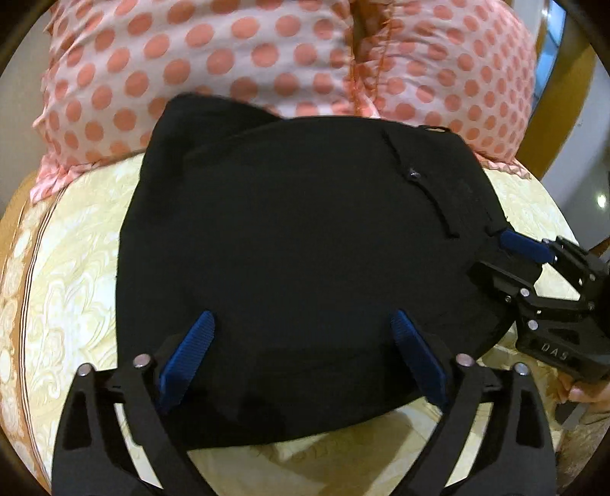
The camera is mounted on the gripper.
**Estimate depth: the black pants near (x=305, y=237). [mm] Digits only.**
135

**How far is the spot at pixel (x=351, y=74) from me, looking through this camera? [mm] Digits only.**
224

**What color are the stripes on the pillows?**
The pillows have polka dots, not stripes.

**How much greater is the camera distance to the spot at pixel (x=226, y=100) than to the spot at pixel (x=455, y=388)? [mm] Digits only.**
118

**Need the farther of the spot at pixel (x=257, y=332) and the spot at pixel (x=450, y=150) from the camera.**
spot at pixel (x=450, y=150)

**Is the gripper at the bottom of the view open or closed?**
It is open.

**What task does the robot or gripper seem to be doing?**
It seems to be handling or folding a piece of dark clothing.

